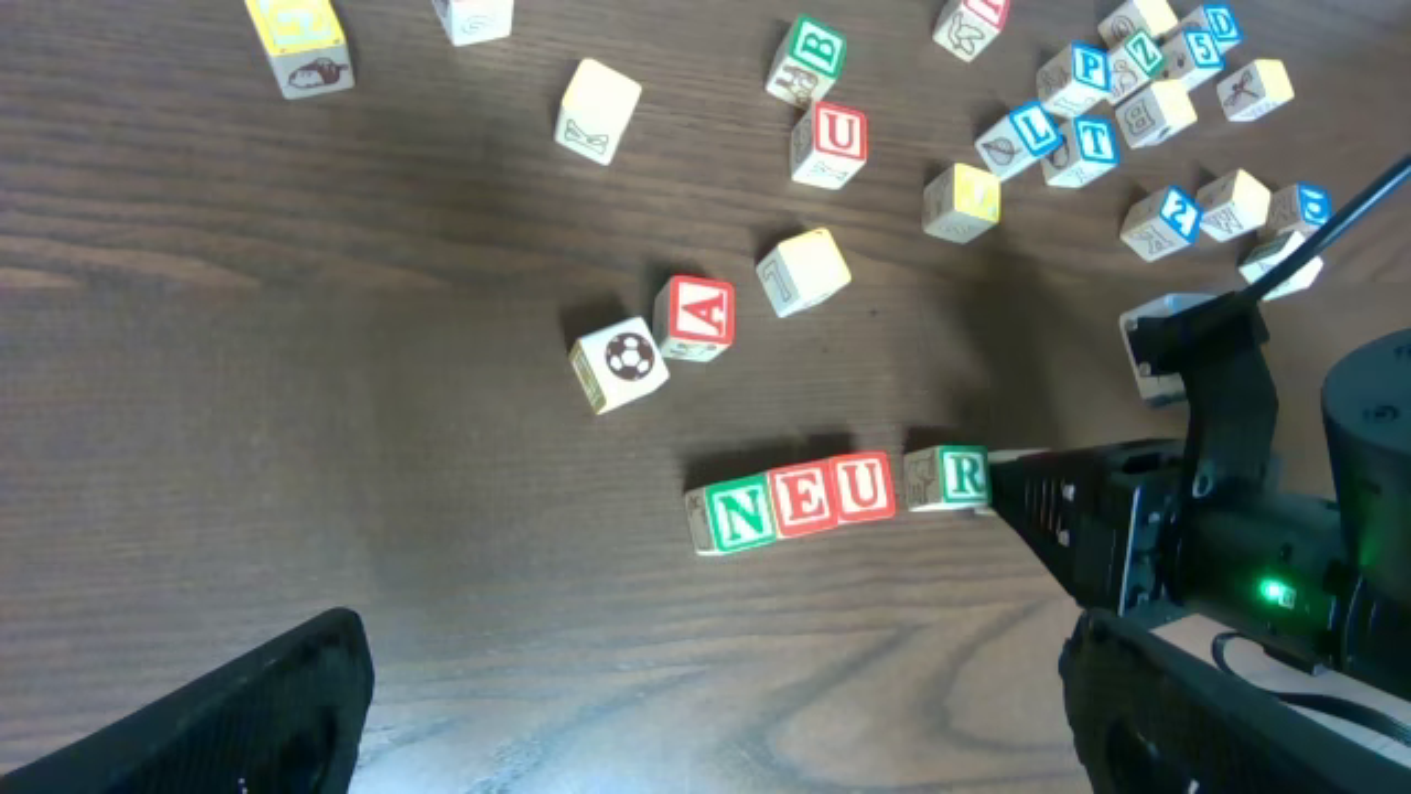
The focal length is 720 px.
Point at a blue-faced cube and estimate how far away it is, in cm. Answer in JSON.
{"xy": [1085, 157], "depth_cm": 42.5}
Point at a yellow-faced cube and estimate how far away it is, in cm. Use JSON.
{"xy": [962, 190], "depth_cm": 38.6}
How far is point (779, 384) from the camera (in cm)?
35.8
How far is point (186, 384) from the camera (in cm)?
27.4
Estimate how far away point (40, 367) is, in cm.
26.0
